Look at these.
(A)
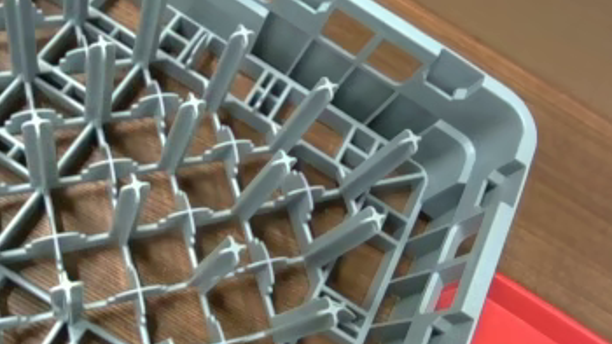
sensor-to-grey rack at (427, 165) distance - 38.9cm.
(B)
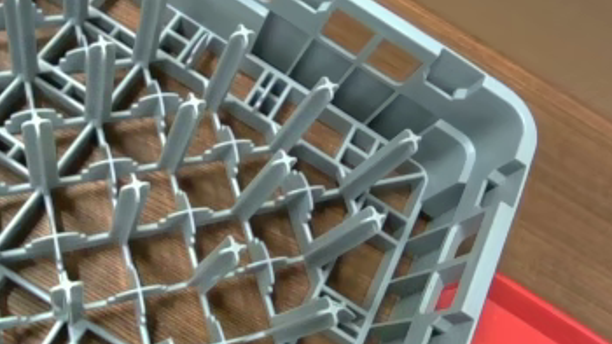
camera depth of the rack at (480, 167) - 35.4cm.
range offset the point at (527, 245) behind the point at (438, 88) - 8.6cm.
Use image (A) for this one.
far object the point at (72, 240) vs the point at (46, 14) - The point at (46, 14).
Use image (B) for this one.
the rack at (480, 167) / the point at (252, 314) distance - 16.0cm.
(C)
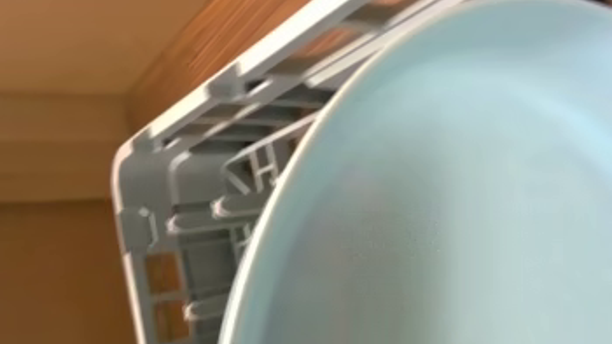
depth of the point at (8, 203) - 49.3cm.
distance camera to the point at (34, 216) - 50.4cm.
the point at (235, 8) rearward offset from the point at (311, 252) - 30.9cm.
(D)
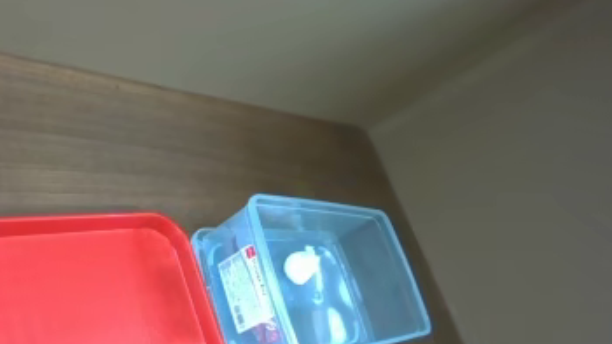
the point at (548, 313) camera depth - 100.9cm.
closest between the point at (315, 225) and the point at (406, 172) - The point at (315, 225).
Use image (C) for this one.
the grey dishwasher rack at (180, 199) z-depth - 40.0cm.
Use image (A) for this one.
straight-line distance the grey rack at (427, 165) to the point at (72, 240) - 23.0cm.
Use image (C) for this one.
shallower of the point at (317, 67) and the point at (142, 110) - The point at (317, 67).
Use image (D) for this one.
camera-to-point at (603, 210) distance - 97.0cm.
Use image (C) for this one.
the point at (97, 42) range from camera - 46.2cm.
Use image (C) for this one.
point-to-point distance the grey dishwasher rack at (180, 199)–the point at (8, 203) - 20.9cm.
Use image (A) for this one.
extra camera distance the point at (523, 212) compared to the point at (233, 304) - 11.0cm.
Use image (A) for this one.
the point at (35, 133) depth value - 24.7cm.
